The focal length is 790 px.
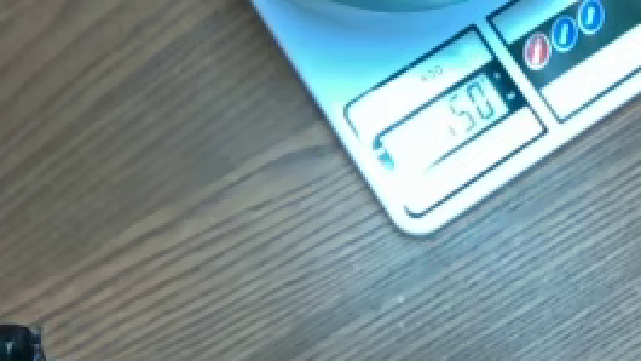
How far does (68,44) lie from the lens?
37.7 cm

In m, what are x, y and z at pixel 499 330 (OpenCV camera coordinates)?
(0.074, 0.061, 0.321)

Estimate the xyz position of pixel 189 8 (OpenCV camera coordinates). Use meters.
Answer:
(-0.060, -0.081, 0.372)

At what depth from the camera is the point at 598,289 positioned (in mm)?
318

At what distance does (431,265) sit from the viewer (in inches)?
13.01

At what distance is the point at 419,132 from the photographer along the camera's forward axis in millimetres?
325

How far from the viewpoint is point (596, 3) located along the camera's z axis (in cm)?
32.3

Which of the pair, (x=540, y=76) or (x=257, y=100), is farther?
(x=257, y=100)

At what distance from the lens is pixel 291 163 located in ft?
1.14

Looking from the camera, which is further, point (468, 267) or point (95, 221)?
point (95, 221)

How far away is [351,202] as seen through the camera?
341mm

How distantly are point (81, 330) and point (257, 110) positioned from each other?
0.12 m

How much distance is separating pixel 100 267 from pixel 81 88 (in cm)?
8.2

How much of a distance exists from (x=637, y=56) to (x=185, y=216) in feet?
0.68

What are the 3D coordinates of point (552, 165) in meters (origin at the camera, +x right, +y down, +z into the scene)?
(0.100, -0.006, 0.331)

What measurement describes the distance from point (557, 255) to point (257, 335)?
0.419 ft

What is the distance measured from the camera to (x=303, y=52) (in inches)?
13.22

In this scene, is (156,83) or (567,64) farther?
(156,83)

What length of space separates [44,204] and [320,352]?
0.447 feet

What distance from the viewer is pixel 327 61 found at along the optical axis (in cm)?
33.3

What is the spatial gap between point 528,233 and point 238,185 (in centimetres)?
12.6
